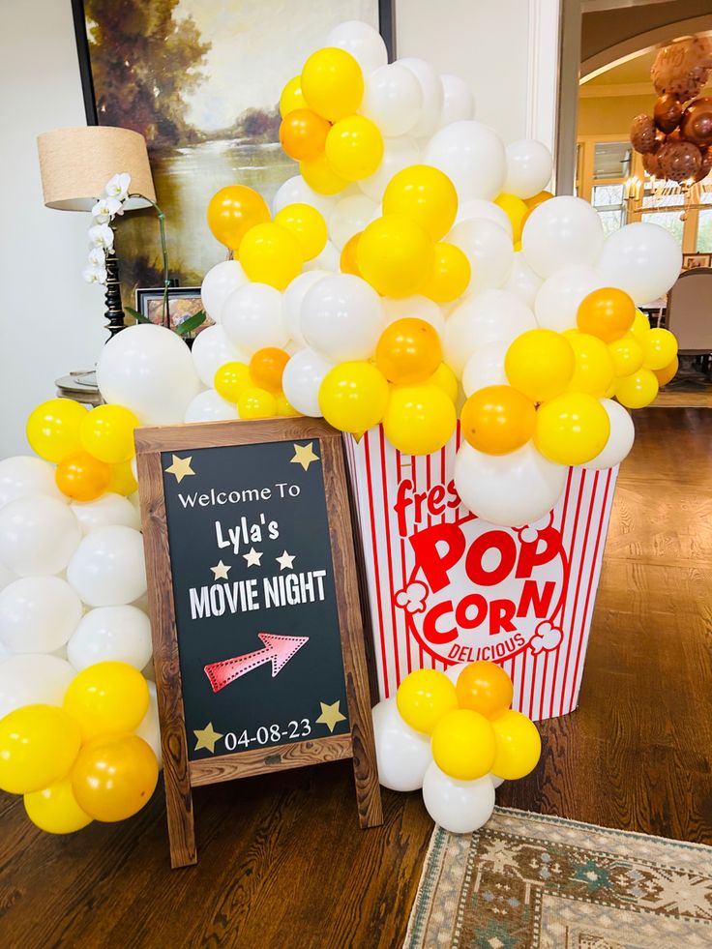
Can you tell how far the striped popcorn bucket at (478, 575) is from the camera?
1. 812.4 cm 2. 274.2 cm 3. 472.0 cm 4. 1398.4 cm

2

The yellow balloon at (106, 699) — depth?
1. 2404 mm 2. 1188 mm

1

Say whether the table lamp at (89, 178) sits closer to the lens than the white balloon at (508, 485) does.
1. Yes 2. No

2

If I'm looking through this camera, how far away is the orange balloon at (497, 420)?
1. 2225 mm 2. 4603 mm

1

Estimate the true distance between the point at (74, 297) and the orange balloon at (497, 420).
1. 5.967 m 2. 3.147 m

2

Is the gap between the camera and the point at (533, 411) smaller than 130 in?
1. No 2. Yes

2

